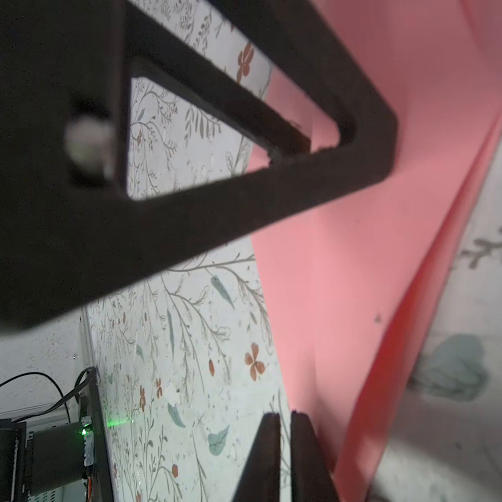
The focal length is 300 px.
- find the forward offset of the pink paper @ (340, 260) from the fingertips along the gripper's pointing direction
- The approach depth from the fingertips to the pink paper @ (340, 260) is about 2.2 centimeters.
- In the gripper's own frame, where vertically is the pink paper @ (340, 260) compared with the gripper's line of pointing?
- In gripper coordinates, the vertical delta from the gripper's pointing axis to the pink paper @ (340, 260) is 4.5 centimeters up.
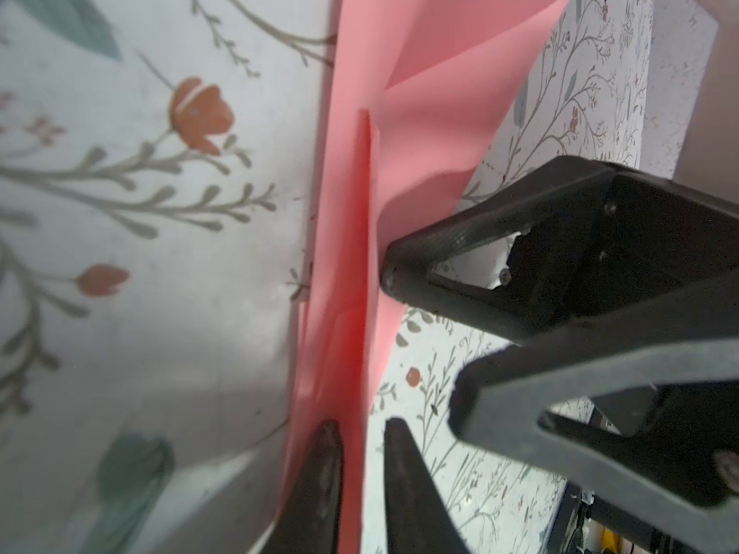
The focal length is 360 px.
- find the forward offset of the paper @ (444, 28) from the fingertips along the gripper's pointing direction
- The approach depth from the fingertips to the paper is about 5.7 centimeters.
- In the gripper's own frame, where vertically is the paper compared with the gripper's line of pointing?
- In gripper coordinates, the vertical delta from the gripper's pointing axis to the paper is 9.2 centimeters up.
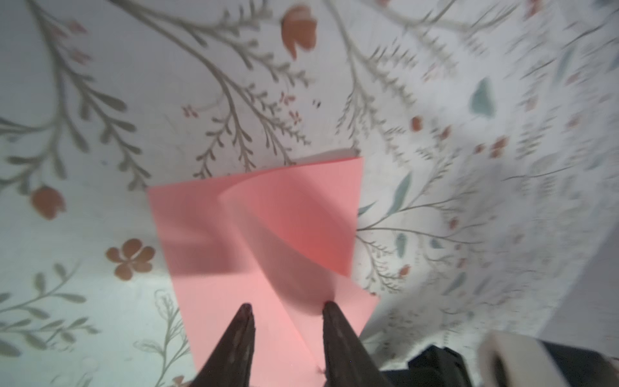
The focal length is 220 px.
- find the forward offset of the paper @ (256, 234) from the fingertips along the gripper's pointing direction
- The approach depth from the fingertips to the paper is about 2.3 centimeters.
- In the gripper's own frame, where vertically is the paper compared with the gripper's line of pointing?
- In gripper coordinates, the vertical delta from the gripper's pointing axis to the paper is 2.4 centimeters up.
